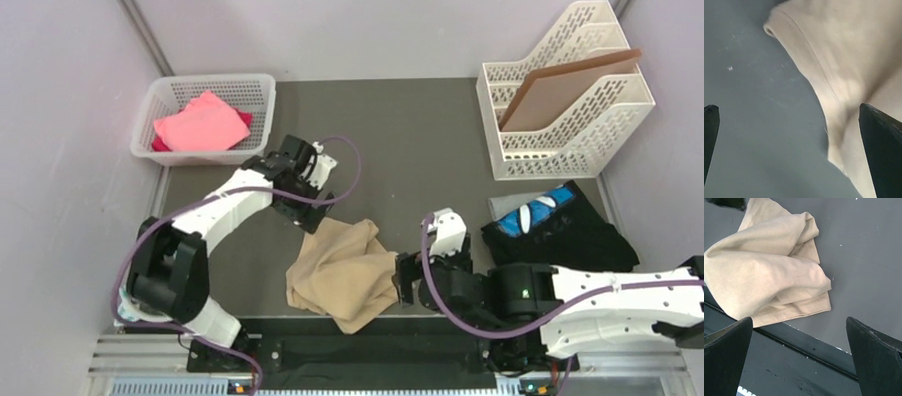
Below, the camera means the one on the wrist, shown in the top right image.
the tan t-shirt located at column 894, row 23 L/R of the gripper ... right
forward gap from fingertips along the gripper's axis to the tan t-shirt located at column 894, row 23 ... 2.6 in
